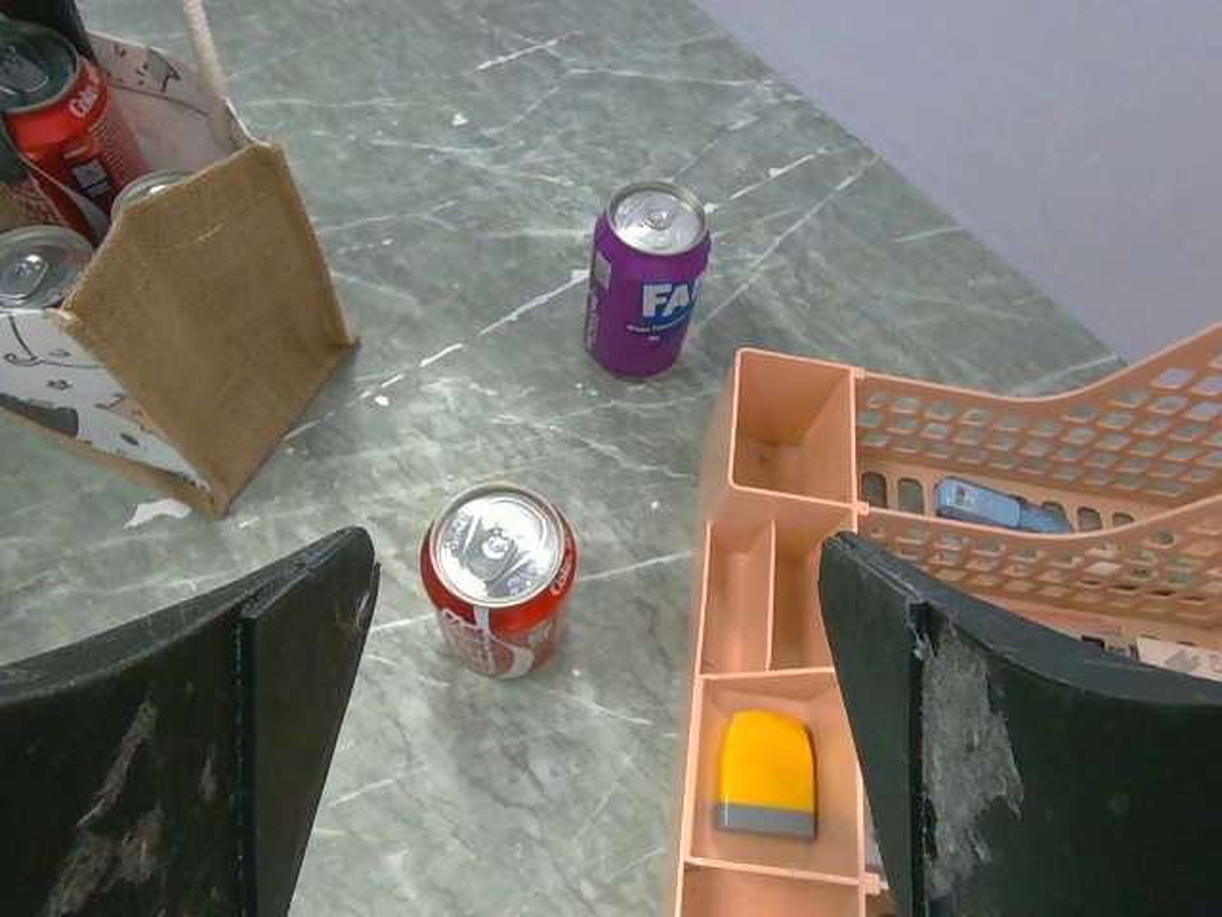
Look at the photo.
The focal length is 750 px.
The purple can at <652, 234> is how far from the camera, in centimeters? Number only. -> 39.5
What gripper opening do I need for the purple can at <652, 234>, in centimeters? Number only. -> 6.1
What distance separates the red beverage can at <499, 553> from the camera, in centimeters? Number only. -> 30.3
